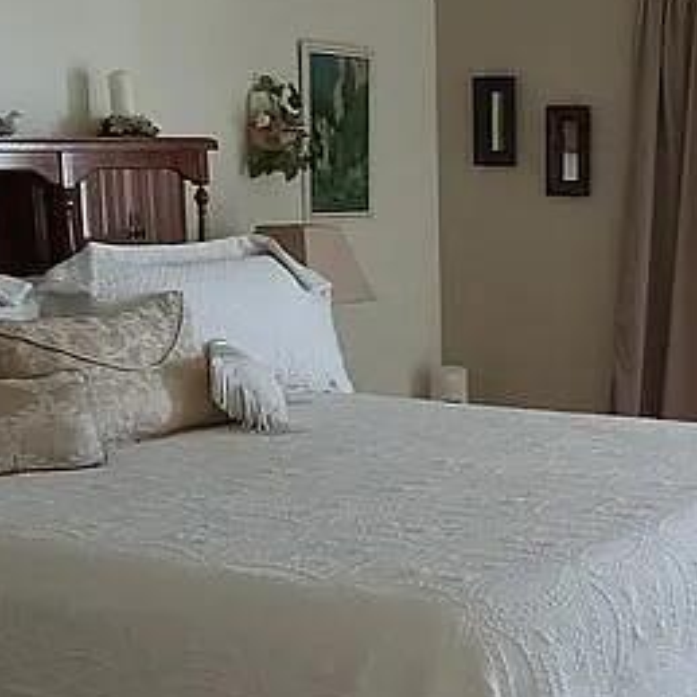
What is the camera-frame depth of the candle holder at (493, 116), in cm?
594.9
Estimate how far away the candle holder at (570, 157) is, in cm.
582.8
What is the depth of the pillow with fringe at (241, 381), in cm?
367.4
